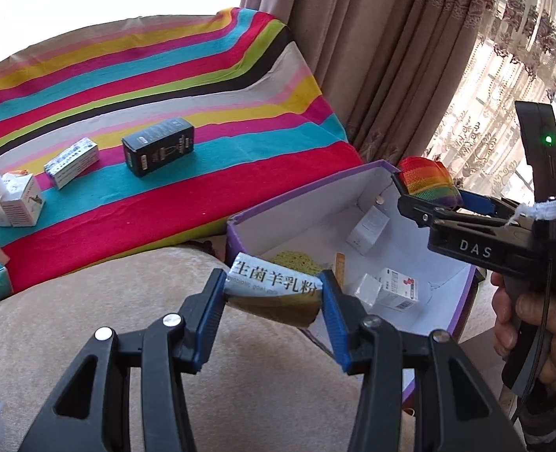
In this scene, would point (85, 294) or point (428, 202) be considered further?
point (428, 202)

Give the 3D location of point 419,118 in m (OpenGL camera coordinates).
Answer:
(0.539, 0.395, -0.738)

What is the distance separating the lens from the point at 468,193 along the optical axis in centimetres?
18.9

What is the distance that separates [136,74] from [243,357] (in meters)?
0.572

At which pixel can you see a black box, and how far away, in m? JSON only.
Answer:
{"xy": [159, 145], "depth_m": 0.230}

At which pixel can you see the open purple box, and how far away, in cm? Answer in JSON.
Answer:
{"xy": [301, 198], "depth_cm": 29.2}

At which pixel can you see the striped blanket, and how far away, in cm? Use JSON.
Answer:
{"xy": [191, 84], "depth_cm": 41.8}

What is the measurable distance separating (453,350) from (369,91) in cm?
101.8

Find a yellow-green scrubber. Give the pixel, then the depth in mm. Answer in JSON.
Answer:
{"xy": [297, 261], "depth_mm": 329}

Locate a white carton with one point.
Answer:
[20,198]

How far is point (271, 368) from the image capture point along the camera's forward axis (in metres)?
0.113

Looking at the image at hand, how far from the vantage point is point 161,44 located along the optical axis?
1.393 feet

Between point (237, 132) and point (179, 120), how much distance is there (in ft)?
0.328

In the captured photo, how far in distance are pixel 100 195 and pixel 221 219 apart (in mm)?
139

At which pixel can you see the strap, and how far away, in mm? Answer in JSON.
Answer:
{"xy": [429, 181], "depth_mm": 172}

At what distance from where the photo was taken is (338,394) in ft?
0.358

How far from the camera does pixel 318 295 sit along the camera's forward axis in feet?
0.345

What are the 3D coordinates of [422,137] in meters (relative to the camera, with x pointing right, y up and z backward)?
(0.555, 0.328, -0.765)

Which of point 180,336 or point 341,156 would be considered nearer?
point 180,336

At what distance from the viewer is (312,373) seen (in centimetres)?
11.7

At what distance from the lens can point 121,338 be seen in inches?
2.62

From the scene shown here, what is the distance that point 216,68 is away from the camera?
454 mm

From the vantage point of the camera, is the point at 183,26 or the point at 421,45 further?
the point at 421,45
